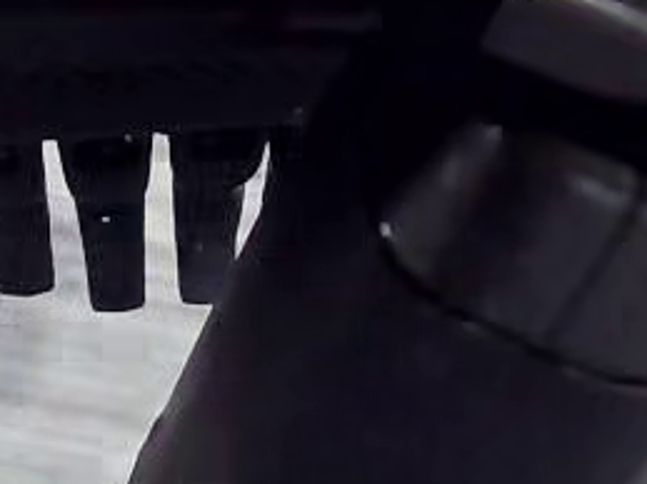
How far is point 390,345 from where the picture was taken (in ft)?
0.18

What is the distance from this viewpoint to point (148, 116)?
0.08 metres

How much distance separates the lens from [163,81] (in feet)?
0.23

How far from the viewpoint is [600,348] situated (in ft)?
0.16

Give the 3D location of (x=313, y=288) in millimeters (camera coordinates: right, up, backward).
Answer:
(-1, -4, -59)

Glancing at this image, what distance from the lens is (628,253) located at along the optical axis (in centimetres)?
4.5

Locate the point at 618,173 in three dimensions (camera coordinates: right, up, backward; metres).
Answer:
(0.016, 0.004, -0.046)

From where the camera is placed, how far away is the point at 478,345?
0.05 m

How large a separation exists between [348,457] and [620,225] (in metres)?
0.03

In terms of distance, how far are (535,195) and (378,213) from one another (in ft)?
0.04

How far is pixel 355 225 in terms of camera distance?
0.06 meters

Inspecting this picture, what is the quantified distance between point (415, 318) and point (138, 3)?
0.104ft

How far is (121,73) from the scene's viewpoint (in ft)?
0.22

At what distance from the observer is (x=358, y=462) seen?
58mm

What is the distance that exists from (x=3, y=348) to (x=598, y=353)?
2.149ft

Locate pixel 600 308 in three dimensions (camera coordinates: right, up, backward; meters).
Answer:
(0.015, -0.004, -0.047)
